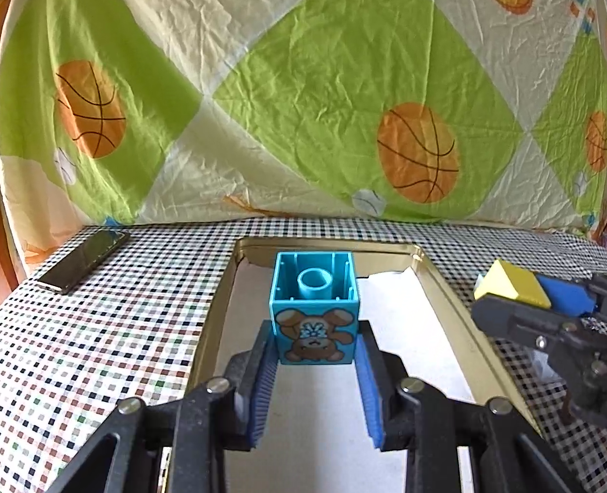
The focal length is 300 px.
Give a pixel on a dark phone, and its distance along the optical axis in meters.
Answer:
(83, 259), 0.326 meters

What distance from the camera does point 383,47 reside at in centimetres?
33.9

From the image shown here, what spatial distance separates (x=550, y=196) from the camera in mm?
474

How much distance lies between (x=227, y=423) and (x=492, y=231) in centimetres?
58.6

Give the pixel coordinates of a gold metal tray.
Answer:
[450, 310]

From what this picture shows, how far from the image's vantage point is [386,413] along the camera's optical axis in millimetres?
68

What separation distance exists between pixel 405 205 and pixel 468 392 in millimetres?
341

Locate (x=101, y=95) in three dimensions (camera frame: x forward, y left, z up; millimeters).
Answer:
(320, 300, 224)

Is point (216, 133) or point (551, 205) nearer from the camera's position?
point (216, 133)

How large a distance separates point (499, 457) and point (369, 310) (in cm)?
23.5

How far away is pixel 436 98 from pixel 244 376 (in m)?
0.454

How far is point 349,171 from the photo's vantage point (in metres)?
0.430

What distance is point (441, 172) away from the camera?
17.07 inches

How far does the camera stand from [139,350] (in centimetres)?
21.6

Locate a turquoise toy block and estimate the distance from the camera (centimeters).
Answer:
(313, 309), 10.0 centimeters

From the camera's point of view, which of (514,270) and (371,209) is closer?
(514,270)

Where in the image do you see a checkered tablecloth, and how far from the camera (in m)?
(82, 349), 0.203 m

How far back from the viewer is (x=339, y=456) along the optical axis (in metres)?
0.145

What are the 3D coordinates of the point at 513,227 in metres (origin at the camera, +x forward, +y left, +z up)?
(0.509, -0.441, 0.044)

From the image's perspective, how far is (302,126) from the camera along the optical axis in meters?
0.390

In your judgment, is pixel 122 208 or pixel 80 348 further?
pixel 122 208
